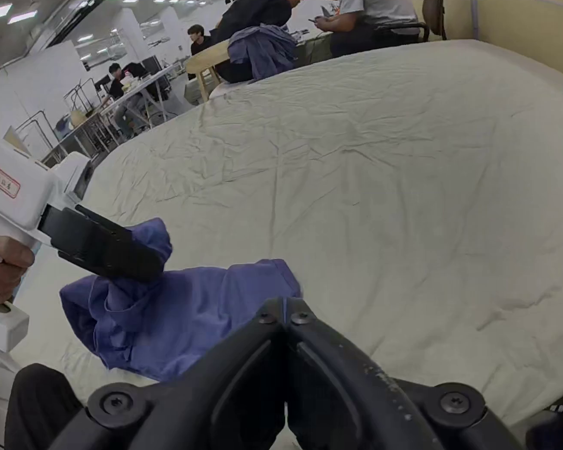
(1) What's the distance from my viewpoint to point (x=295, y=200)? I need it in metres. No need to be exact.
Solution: 0.36 metres
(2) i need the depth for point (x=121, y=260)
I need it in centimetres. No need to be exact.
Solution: 19 centimetres
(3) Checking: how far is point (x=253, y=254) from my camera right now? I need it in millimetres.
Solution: 325 millimetres
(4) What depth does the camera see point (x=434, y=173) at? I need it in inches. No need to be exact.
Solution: 12 inches
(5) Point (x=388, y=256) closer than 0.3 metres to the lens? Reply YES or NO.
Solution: YES
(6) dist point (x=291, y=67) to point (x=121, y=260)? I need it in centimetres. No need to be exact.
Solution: 117 centimetres
